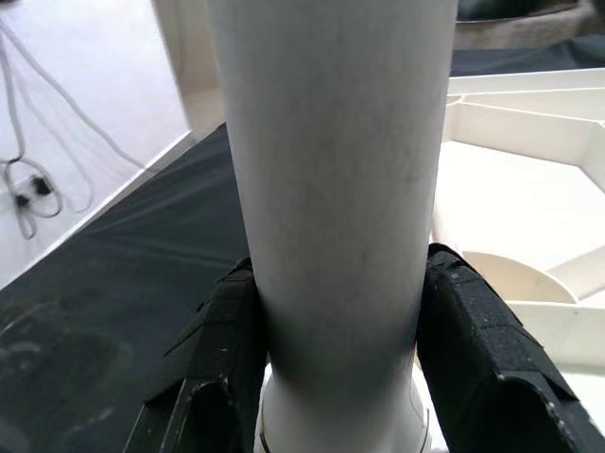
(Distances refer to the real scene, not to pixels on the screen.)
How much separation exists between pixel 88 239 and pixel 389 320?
10.65 inches

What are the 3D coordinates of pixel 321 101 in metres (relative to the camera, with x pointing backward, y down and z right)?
(-0.053, -0.016, 0.002)

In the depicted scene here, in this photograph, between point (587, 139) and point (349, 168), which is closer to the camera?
point (349, 168)

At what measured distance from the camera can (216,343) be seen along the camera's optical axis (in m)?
0.067

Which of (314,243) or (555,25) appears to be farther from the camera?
(555,25)

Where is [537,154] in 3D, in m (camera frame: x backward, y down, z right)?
(-0.283, -0.049, 0.171)

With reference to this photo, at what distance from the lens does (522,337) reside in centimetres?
6.4

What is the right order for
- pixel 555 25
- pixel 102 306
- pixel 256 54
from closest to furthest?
pixel 256 54 → pixel 102 306 → pixel 555 25

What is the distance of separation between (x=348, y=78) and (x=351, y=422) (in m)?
0.072

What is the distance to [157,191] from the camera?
1.056 ft

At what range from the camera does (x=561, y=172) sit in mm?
266

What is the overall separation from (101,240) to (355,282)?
0.261 metres

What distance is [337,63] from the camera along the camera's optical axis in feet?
0.169

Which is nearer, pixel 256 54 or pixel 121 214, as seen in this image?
pixel 256 54

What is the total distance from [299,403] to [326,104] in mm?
66

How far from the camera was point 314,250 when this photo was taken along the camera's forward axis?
63 millimetres

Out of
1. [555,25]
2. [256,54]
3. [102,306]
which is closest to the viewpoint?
[256,54]

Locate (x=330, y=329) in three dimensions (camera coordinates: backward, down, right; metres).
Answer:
(-0.070, 0.020, 0.005)

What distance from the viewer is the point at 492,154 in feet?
0.971

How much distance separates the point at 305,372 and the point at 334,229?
0.035 m

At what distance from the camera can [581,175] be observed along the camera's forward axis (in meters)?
0.260

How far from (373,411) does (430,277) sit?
0.107ft

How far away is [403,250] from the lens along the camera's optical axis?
65 millimetres
